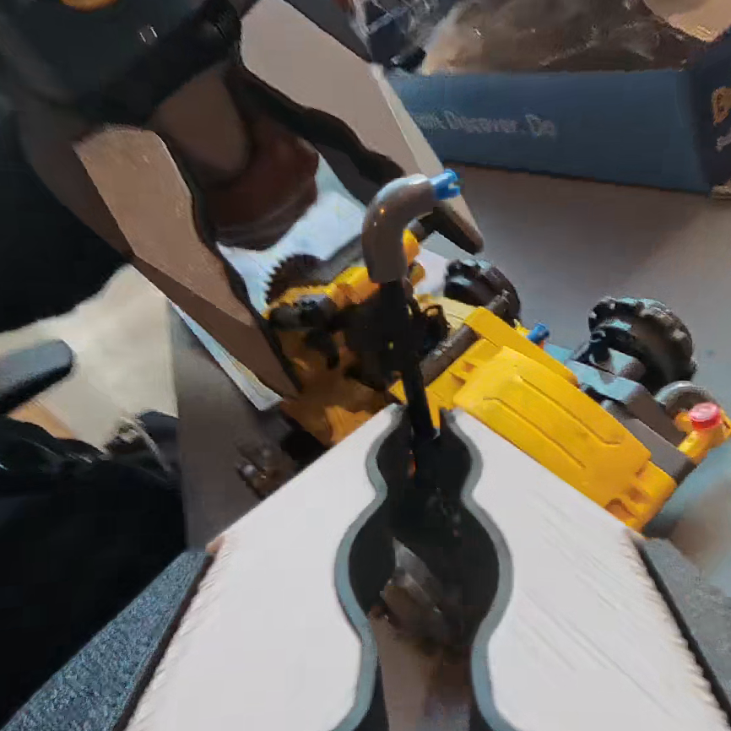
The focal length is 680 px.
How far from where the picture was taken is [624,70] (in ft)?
1.064

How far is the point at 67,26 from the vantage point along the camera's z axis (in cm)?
24.0

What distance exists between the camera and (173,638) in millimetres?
79

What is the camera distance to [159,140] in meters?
0.230

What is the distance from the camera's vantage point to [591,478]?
0.170m

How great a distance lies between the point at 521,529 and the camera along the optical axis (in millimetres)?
95

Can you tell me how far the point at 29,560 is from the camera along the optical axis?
0.971 feet

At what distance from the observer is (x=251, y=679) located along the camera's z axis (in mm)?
72

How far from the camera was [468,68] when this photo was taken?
0.414 m
